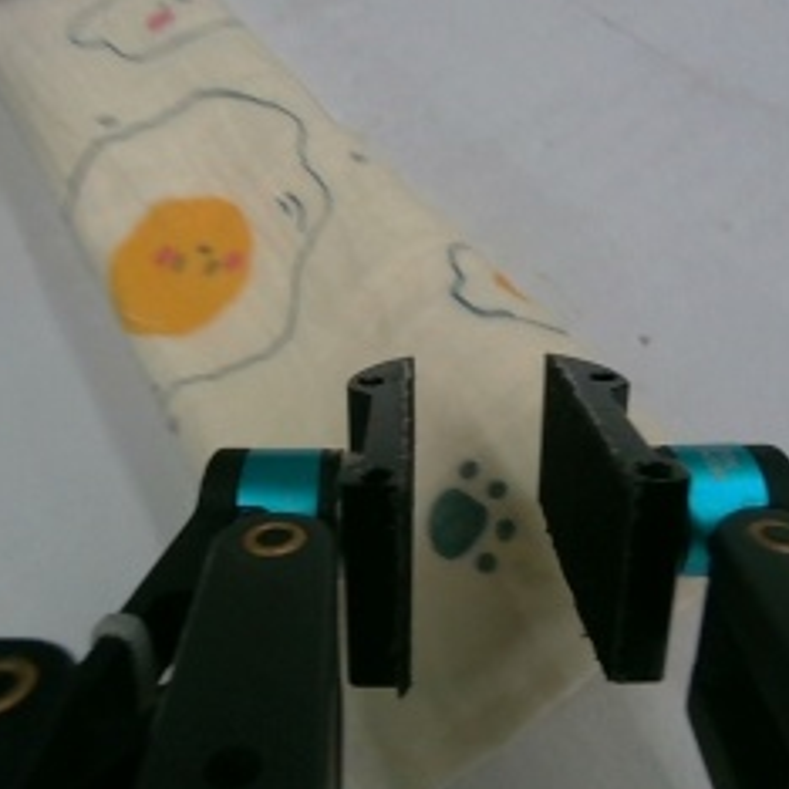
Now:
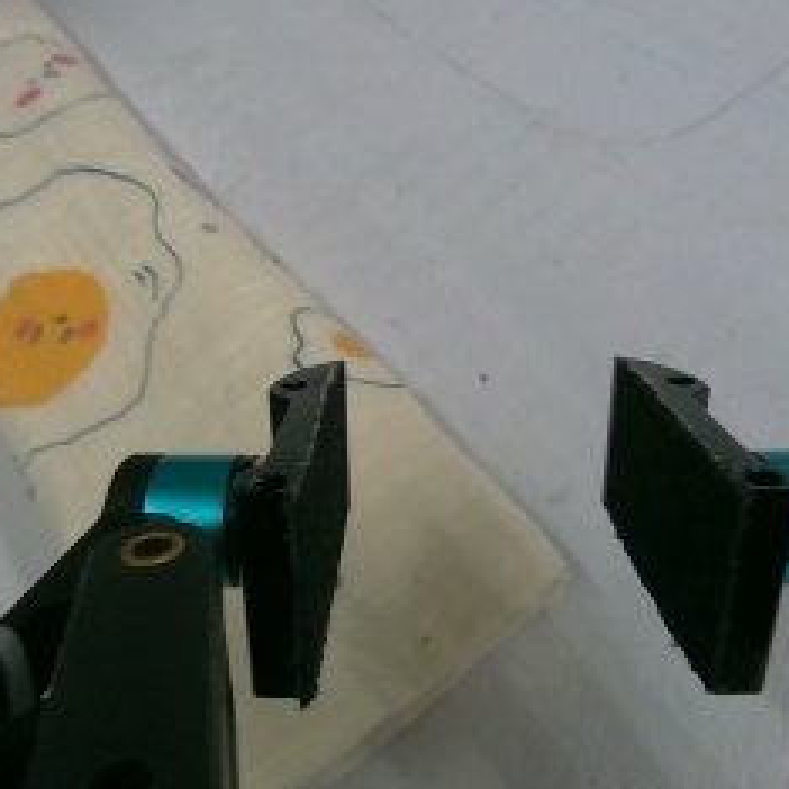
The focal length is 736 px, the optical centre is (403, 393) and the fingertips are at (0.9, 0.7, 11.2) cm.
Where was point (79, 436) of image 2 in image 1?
[225, 372]
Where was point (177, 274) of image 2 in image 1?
[324, 204]
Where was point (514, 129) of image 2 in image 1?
[673, 89]
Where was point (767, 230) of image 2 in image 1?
out of view
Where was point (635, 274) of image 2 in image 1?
out of view
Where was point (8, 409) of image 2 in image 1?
[148, 337]
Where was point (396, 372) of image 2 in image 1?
[557, 320]
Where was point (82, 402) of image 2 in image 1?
[228, 336]
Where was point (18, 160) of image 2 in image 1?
[152, 82]
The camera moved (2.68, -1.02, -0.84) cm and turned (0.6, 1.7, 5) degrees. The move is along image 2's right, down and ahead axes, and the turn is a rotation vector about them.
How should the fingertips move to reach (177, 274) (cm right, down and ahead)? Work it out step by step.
Same point in image 1: (324, 204)
Lens distortion: small
With the camera's turn undone = (324, 204) rotated by (-0.6, -1.7, -5) degrees = (286, 220)
Shift in x = 286 - 177 = 109 px
Pixels from centre = 286 - 403 = -117 px
Depth = (focal length * move right - pixels from centre * move ahead) / shift = (736 * 2.68 - (-117) * (-0.84)) / 109 = (1972.48 - 98.28) / 109 = 1874.2 / 109 = 17.2 cm
Right of the camera = (x - centre x) * depth / focal length = (177 - 403) * 17.2 / 736 = -5.3 cm
Down from the camera = (y - centre y) * depth / focal length = (274 - 393) * 17.2 / 736 = -2.8 cm
Offset = (right, down, depth) - fingertips = (-5.3, -2.8, 17.2) - (0.9, 0.7, 11.2) = (-6.2, -3.5, 6.0) cm
Between the fingers? no
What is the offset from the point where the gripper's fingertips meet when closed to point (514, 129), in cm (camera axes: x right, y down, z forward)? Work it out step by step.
Same point in image 1: (673, 89)
Lens distortion: small
With the camera's turn undone = (673, 89) rotated by (-0.6, -1.7, -5) degrees = (621, 80)
Shift in x = 621 - 514 = 107 px
Pixels from centre = 621 - 403 = 218 px
Depth = (focal length * move right - pixels from centre * move ahead) / shift = (736 * 2.68 - 218 * (-0.84)) / 107 = (1972.48 - (-183.12)) / 107 = 2155.6 / 107 = 20.1 cm
Right of the camera = (x - centre x) * depth / focal length = (514 - 403) * 20.1 / 736 = 3.0 cm
Down from the camera = (y - centre y) * depth / focal length = (129 - 393) * 20.1 / 736 = -7.2 cm
Offset = (right, down, depth) - fingertips = (3.0, -7.2, 20.1) - (0.9, 0.7, 11.2) = (2.1, -7.9, 8.9) cm
Between the fingers? no
